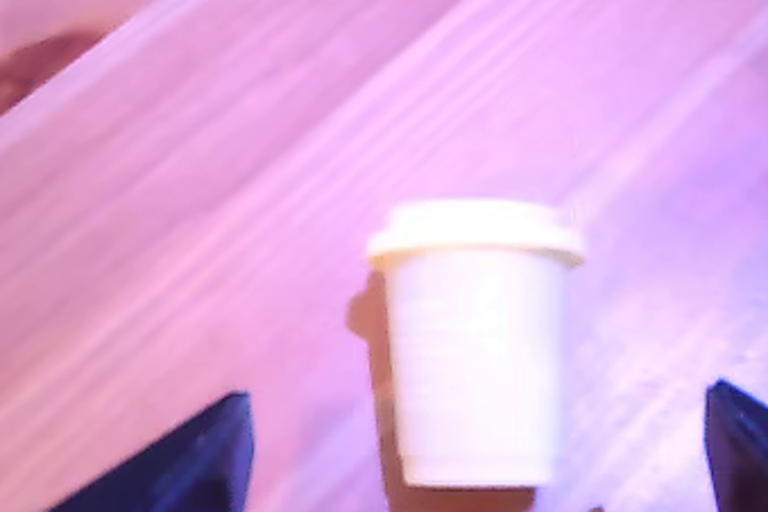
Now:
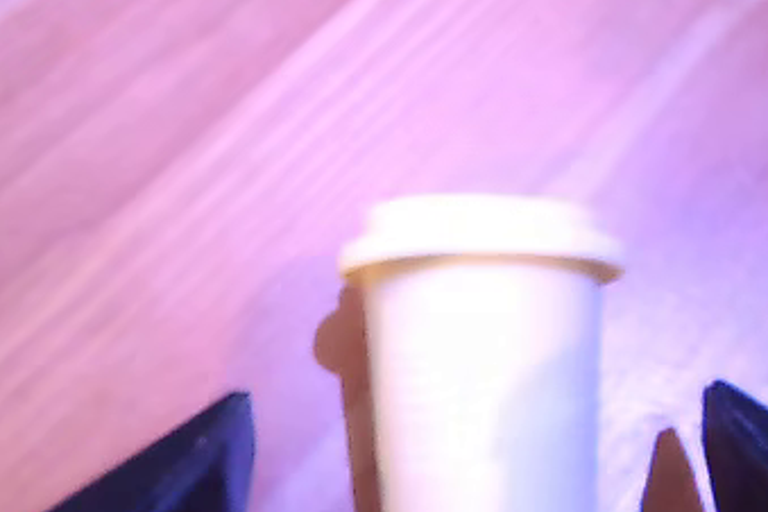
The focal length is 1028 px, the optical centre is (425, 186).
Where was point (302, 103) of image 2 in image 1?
[378, 117]
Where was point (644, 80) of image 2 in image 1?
[659, 111]
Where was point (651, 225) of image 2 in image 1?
[655, 230]
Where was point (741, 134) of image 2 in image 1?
[737, 159]
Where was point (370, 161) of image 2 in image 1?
[430, 167]
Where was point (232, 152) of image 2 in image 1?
[321, 155]
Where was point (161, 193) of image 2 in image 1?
[265, 185]
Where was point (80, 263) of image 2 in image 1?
[201, 237]
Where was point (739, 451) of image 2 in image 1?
on the gripper
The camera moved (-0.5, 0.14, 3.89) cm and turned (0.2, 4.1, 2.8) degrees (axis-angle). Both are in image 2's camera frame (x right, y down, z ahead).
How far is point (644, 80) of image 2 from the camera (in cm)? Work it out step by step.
In image 1: (659, 111)
Lens distortion: small
With the camera's turn undone = (659, 111) rotated by (-0.2, -4.1, -2.8) degrees = (579, 106)
Disparity in x = 579 - 644 = -65 px
Pixels from centre = 579 - 425 = 154 px
Depth = (focal length · move right - pixels from centre · move ahead) / disparity = (1028 · (-0.5) - 154 · 3.89) / (-65) = (-514 - 599.06) / (-65) = -1113.06 / (-65) = 17.1 cm
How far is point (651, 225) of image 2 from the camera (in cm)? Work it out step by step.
In image 1: (655, 230)
Lens distortion: small
With the camera's turn undone = (655, 230) rotated by (-0.2, -4.1, -2.8) degrees = (581, 224)
Disparity in x = 581 - 651 = -70 px
Pixels from centre = 581 - 425 = 156 px
Depth = (focal length · move right - pixels from centre · move ahead) / disparity = (1028 · (-0.5) - 156 · 3.89) / (-70) = (-514 - 606.84) / (-70) = -1120.84 / (-70) = 16.0 cm
